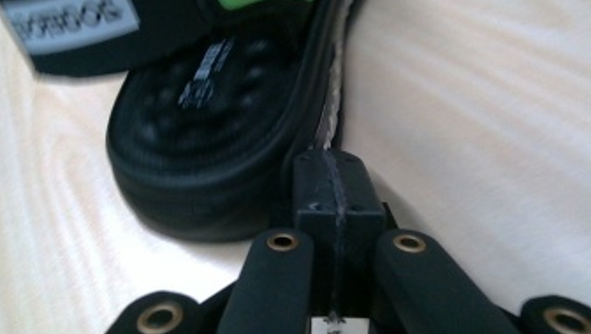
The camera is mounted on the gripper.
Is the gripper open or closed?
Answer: Closed
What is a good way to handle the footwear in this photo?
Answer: Grip it firmly by the edge of its sole and lift it slowly so it doesn't twist or slip.
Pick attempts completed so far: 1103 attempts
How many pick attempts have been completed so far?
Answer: 1103 pick attempts have been completed so far.
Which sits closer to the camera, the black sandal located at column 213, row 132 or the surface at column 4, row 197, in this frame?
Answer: black sandal located at column 213, row 132
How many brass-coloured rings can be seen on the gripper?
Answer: Four rings
